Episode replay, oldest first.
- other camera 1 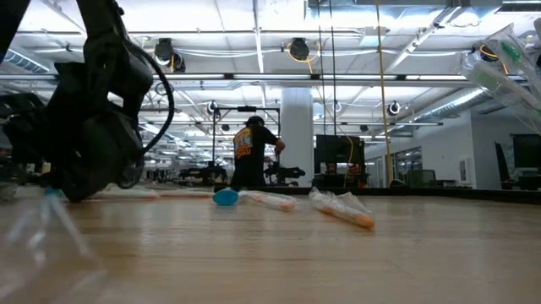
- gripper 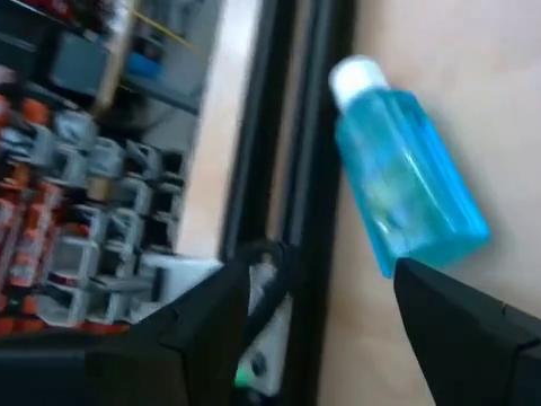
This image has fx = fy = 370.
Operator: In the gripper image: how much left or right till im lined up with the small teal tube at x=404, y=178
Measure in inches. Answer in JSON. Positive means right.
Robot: {"right_in": 1.2}
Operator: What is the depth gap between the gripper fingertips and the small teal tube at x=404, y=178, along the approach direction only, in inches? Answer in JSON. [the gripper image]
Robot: {"estimate_in": 0.9}
